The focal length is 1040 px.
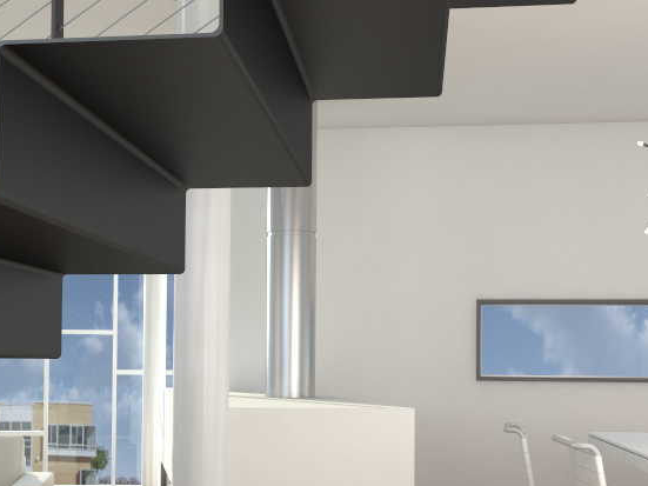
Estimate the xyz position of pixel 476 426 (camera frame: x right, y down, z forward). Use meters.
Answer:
(0.76, 0.92, 5.20)

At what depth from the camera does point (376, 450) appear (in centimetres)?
345

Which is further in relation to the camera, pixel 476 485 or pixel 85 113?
pixel 476 485

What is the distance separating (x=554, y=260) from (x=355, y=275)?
0.99 meters

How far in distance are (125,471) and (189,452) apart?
5.19m

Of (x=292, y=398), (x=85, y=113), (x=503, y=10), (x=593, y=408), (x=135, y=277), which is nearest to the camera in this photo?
(x=85, y=113)

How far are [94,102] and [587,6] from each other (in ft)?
8.63

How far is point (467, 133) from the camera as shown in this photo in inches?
212

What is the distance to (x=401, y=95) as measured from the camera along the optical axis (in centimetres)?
200

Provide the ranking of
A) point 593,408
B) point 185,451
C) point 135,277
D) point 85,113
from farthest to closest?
point 135,277 → point 593,408 → point 185,451 → point 85,113

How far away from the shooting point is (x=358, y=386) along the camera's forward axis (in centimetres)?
528

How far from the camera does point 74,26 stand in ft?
14.6

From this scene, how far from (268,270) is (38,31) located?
142 cm

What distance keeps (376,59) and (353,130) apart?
3.68 m

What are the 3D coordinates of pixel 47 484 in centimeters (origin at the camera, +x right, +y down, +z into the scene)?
(-151, 131, 553)

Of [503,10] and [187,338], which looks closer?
[187,338]

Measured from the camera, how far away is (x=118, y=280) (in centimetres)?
772

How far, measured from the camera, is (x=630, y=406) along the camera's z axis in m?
5.15

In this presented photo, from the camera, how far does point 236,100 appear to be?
136 cm

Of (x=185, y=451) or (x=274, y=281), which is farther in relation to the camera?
(x=274, y=281)

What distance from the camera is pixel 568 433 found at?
5.16 metres

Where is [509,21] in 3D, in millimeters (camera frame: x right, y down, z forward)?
(650, -771, 3794)

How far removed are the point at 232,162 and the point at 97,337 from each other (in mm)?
6119
